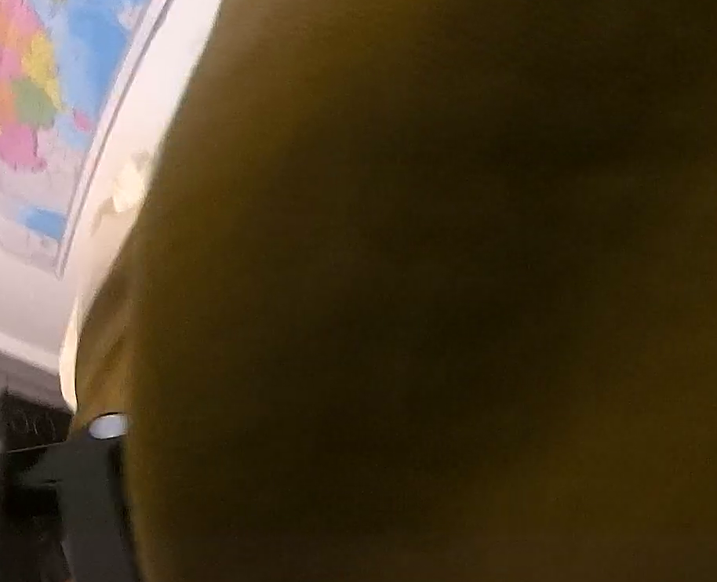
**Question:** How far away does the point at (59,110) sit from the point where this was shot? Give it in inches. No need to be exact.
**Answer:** 17 inches

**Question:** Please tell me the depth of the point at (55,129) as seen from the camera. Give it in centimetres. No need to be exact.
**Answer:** 46 centimetres

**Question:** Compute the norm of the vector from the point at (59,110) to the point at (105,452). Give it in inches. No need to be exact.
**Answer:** 20 inches

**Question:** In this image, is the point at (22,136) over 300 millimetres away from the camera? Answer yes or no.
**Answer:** yes

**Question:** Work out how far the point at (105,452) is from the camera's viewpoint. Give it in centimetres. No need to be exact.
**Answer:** 8 centimetres

